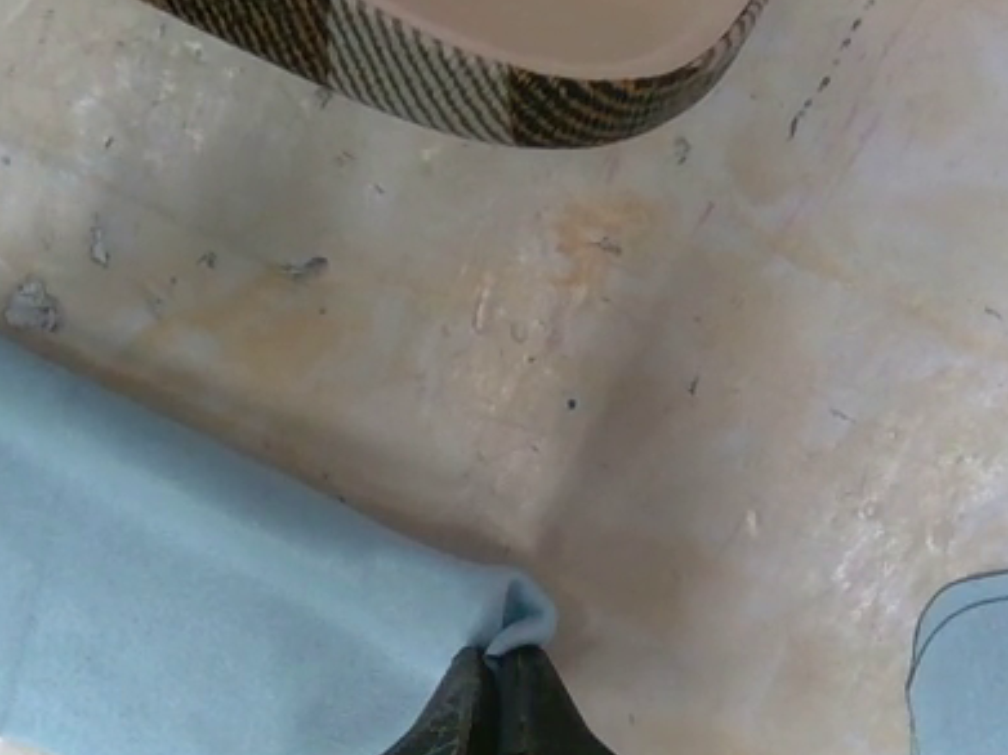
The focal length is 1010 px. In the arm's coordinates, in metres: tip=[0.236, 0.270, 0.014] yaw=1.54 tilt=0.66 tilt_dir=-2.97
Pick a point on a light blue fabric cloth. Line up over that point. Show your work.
Light blue fabric cloth: at (9, 539)
Spot straight below the gripper: (511, 658)
Error right in the image ≈ -0.080 m
Error up in the image ≈ 0.015 m
Image right, in the arm's axes = (cos(yaw), sin(yaw)) = (cos(1.54), sin(1.54)) = (0.031, 1.000)
Image up, in the arm's axes = (-sin(yaw), cos(yaw)) = (-1.000, 0.031)
Move = error right · image right + error up · image up = -0.080 · (0.031, 1.000) + 0.015 · (-1.000, 0.031) = (-0.017, -0.080) m
Target = tip + move = (0.236, 0.270) + (-0.017, -0.080) = (0.219, 0.190) m
Length of the move = √((-0.017)² + (-0.080)²) = 0.082 m
Lined up before the move (within 0.02 m)? 0.082 ≥ 0.02, so no
